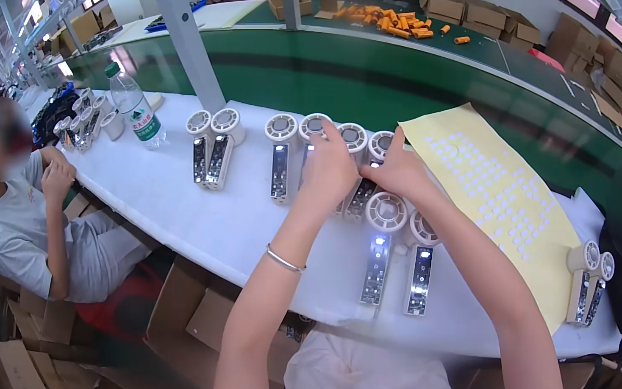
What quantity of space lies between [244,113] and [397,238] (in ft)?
1.284

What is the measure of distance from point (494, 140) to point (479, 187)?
0.487 ft

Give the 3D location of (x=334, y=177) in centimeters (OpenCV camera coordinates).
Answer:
(2.6, -1.9, 28.9)

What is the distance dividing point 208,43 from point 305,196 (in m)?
0.965

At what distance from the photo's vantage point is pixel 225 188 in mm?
437

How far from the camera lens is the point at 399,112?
0.708m

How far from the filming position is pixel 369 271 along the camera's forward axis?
1.039 feet

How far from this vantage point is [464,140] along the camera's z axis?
0.451m

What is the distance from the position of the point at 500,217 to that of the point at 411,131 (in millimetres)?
234

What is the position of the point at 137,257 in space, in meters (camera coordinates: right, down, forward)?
(-0.652, 0.238, 0.794)

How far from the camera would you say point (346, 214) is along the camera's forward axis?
37.1 cm

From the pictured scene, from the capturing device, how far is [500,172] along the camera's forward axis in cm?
40.3

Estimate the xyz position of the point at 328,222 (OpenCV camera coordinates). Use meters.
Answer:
(0.026, 0.042, 0.393)

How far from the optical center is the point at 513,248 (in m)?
0.334

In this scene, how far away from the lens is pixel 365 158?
0.417 metres

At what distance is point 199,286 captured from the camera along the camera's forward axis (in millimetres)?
928
